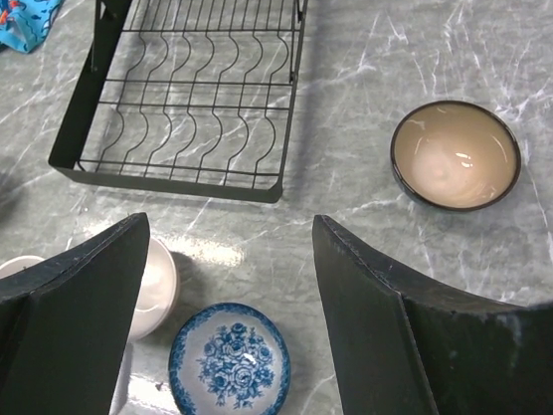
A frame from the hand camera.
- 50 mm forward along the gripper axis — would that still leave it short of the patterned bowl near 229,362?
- No.
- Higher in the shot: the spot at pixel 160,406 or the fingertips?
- The fingertips.
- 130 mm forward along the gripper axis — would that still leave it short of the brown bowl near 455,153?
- Yes.
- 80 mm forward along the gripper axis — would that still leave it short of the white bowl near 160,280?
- Yes.
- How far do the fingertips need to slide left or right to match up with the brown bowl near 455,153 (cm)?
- 24.7 cm right.
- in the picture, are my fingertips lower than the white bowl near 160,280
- No.
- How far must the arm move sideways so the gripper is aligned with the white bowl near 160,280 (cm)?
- 9.2 cm left.
